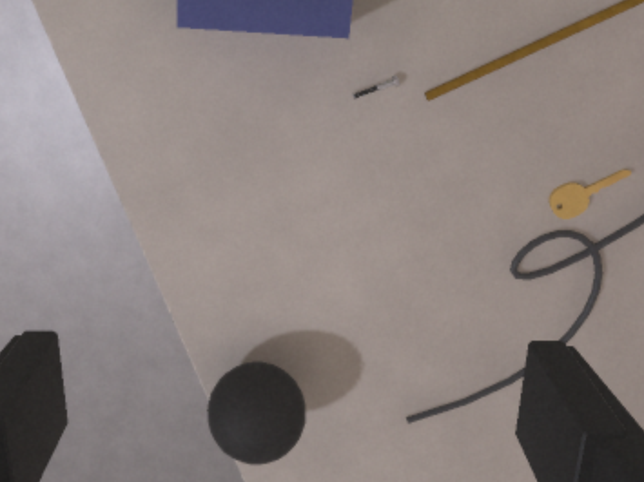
The key seen at 579,194 appears at a camera distance of 45.0 centimetres.
From the viewpoint of this photo, point 381,395 is 51.4 centimetres away.
From the viewpoint of this photo, the bolt seen at 378,87 is 41.5 centimetres away.
As the crow flies, the bolt seen at 378,87 to the ball seen at 256,414 is 21.5 centimetres.
